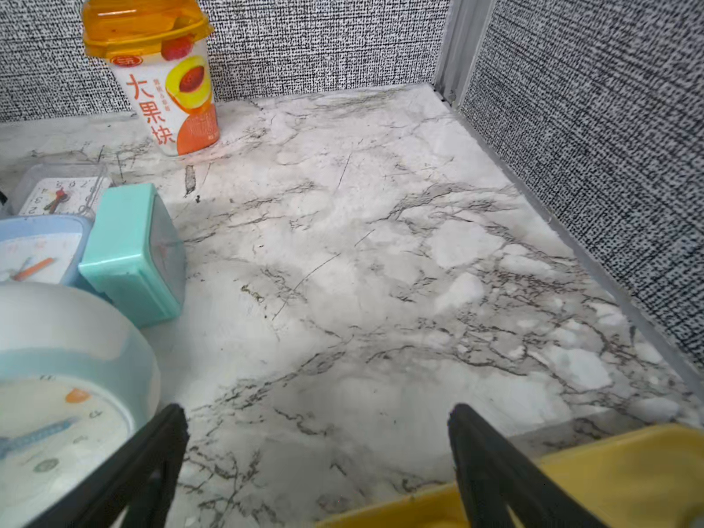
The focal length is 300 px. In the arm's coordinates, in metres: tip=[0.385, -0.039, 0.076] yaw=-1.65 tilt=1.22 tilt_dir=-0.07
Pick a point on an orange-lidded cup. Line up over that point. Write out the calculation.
Orange-lidded cup: at (163, 77)
Where the gripper would land: (324, 466)
Error right in the image ≈ -0.129 m
Error up in the image ≈ 0.239 m
Image right, in the arm's axes = (cos(yaw), sin(yaw)) = (cos(-1.65), sin(-1.65)) = (-0.079, -0.997)
Image up, in the arm's axes = (-sin(yaw), cos(yaw)) = (0.997, -0.079)
Move = error right · image right + error up · image up = -0.129 · (-0.079, -0.997) + 0.239 · (0.997, -0.079) = (0.248, 0.110) m
New position = tip + move = (0.385, -0.039) + (0.248, 0.110) = (0.633, 0.071) m
Distance to move = √(0.248² + 0.110²) = 0.271 m
Lined up before the move (within 0.02 m)? 0.271 ≥ 0.02, so no
